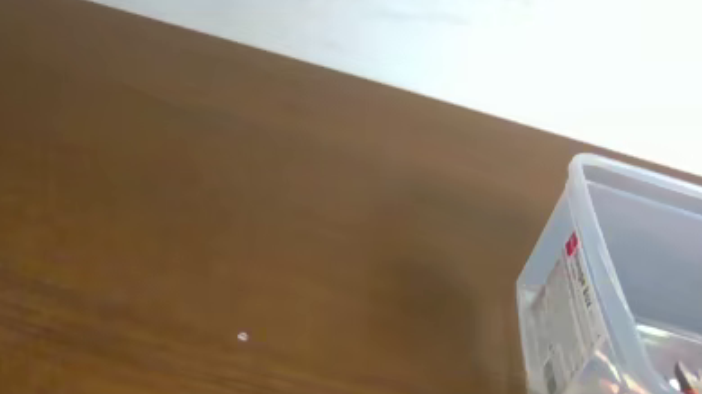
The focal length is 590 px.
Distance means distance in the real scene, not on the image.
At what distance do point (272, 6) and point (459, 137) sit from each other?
22.6 cm

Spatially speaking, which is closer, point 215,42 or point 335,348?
point 335,348

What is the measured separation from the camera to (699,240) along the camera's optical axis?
369 mm

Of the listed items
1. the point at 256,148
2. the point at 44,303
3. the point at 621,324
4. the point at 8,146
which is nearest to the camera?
the point at 621,324

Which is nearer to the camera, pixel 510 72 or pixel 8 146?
pixel 8 146

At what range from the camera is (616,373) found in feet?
0.76

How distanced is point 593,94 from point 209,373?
0.49 meters

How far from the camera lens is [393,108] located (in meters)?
0.58

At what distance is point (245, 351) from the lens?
29.5cm

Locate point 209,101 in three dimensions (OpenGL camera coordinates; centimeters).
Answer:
(-12.1, 8.1, -49.5)

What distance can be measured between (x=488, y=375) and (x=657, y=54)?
0.40 m

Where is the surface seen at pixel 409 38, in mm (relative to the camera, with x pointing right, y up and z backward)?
(56, 156, -598)

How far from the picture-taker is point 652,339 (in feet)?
1.30

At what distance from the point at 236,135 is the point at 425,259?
0.586ft

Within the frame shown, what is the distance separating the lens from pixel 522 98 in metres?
0.62

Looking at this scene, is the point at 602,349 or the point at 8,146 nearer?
the point at 602,349

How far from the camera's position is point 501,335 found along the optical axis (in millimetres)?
360

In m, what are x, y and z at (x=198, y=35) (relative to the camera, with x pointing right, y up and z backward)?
(-0.157, 0.166, -0.600)

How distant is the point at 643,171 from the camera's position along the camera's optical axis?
357mm

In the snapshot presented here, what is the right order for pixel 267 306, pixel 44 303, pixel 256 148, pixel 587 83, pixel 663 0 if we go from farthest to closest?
pixel 587 83, pixel 663 0, pixel 256 148, pixel 267 306, pixel 44 303

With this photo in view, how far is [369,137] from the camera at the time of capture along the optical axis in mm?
517

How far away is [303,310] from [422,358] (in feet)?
0.23

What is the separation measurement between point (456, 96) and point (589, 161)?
0.948 feet
